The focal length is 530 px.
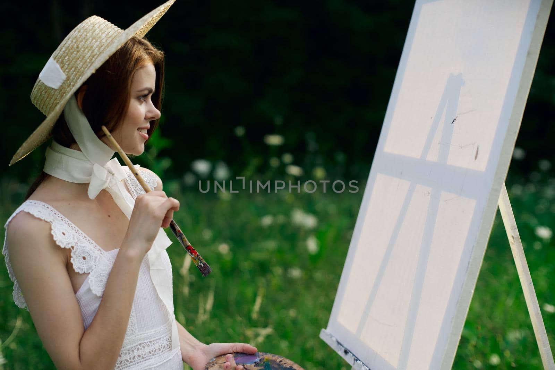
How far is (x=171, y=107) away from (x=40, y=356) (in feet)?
11.5

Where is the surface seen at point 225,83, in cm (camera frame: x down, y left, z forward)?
(-105, 53, 545)

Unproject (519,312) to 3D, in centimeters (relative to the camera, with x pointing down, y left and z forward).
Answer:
(62, -117, 254)

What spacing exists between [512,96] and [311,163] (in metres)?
3.73

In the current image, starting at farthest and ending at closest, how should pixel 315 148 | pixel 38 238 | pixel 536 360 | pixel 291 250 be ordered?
1. pixel 315 148
2. pixel 291 250
3. pixel 536 360
4. pixel 38 238

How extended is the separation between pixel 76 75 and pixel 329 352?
1.67 meters

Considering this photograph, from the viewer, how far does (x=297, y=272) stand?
2900 millimetres

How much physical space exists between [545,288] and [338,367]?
124cm

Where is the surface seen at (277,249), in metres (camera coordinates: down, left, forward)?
(0.39, 0.00, 3.19)

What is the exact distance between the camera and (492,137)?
1.08m

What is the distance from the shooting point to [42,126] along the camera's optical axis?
3.53ft

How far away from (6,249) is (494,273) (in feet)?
8.49

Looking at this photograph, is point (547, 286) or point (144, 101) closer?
point (144, 101)

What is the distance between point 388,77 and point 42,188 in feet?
16.7

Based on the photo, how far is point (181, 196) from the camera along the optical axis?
4082mm

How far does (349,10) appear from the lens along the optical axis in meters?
5.60

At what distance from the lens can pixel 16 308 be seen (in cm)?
253

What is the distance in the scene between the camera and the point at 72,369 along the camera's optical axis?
104cm

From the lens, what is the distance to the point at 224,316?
252cm

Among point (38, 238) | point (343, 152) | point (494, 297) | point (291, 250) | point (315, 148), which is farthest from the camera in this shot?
point (343, 152)

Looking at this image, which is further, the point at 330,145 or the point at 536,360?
the point at 330,145

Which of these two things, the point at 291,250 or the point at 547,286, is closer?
the point at 547,286

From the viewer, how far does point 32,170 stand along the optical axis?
15.9 ft
